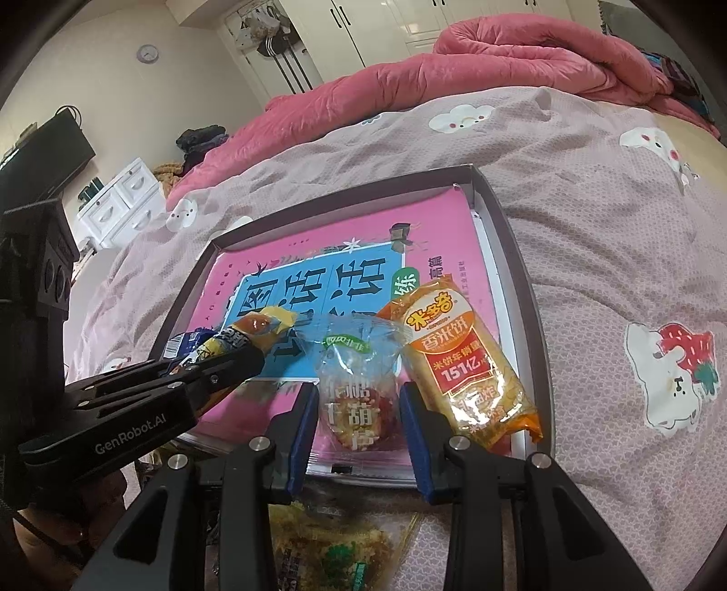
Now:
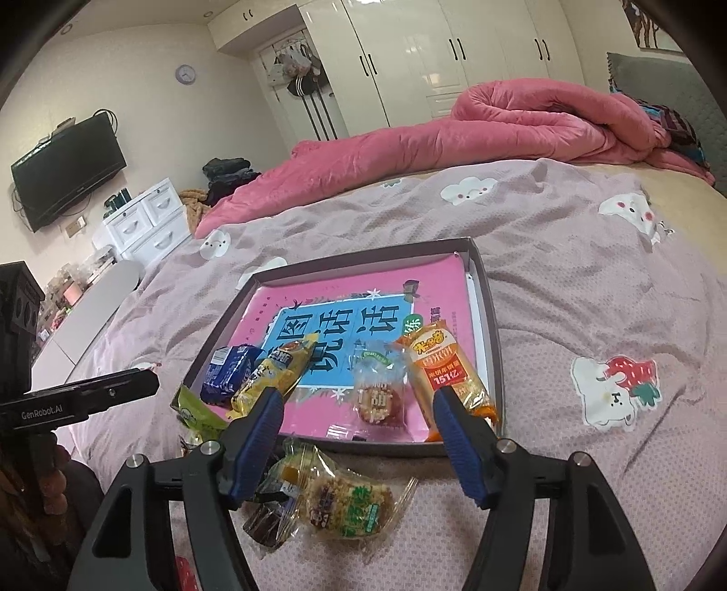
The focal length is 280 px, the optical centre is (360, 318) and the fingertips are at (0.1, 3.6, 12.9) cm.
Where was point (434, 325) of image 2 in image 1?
[436, 284]
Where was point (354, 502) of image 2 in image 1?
[330, 565]
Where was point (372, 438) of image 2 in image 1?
[360, 466]
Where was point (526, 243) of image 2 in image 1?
[545, 172]
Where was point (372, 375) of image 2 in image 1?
[344, 374]
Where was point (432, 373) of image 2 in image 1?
[439, 362]
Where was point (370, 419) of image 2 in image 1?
[351, 445]
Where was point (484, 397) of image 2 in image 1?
[522, 402]
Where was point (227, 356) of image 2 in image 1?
[180, 346]
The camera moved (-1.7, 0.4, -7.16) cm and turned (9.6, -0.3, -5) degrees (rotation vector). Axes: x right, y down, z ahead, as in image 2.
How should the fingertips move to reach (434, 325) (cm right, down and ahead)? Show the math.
Same point in image 1: (436, 284)
Lens distortion: too large to triangulate
Depth ≈ 21.6 cm
Right of the camera = (x - centre x) * depth / focal length = (434 - 360) * 21.6 / 280 = 5.7 cm
Down from the camera = (y - centre y) * depth / focal length = (325 - 318) * 21.6 / 280 = 0.5 cm
Offset = (right, down, depth) - fingertips = (5.7, 0.5, 21.6) - (0.1, 3.6, 12.9) = (5.6, -3.1, 8.7) cm
Between the fingers? no
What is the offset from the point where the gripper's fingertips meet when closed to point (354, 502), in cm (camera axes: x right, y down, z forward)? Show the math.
Same point in image 1: (330, 565)
Lens distortion: too large to triangulate
Depth ≈ 13.1 cm
Right of the camera ≈ -0.3 cm
Down from the camera ≈ 10.3 cm
Offset = (right, down, depth) - fingertips = (-0.3, 10.3, 13.1) - (0.1, 3.6, 12.9) = (-0.4, 6.7, 0.2) cm
Between the fingers? no
